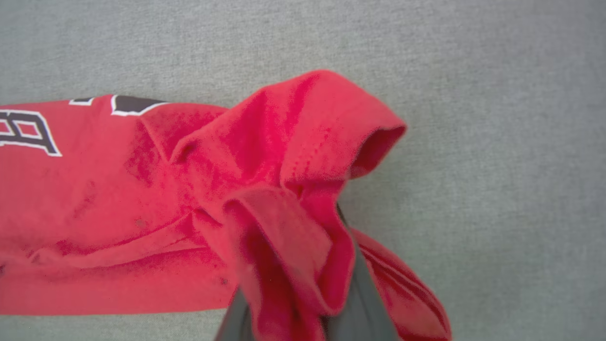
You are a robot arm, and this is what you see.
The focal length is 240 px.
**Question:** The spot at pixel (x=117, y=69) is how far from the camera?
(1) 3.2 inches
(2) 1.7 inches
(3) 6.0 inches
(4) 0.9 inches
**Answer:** 3

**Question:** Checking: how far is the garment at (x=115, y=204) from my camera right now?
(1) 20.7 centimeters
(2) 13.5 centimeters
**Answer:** 2

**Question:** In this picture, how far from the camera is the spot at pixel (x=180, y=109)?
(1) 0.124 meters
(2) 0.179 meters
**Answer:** 1

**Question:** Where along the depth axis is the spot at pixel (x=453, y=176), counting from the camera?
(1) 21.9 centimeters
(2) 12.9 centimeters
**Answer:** 2

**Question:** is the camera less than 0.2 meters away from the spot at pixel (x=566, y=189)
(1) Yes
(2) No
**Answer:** 1

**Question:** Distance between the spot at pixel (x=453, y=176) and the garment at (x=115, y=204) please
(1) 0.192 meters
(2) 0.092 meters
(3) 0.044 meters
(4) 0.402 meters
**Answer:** 1

